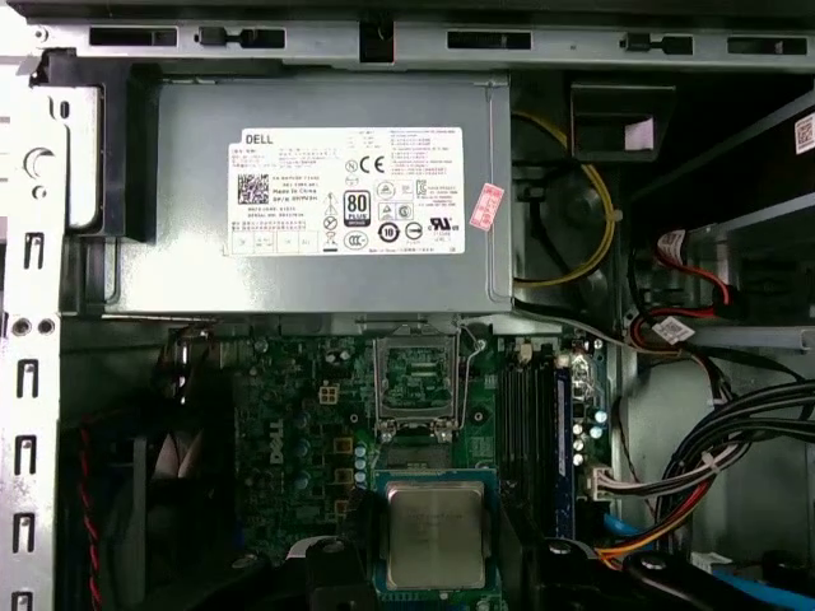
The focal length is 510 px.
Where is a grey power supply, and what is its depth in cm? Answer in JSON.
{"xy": [306, 191], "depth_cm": 16.6}
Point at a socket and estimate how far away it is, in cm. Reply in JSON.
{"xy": [418, 376], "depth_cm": 30.6}
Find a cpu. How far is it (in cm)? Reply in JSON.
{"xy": [437, 535], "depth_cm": 14.9}
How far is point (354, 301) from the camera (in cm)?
16.5
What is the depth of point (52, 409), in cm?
14.6
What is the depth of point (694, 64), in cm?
16.3
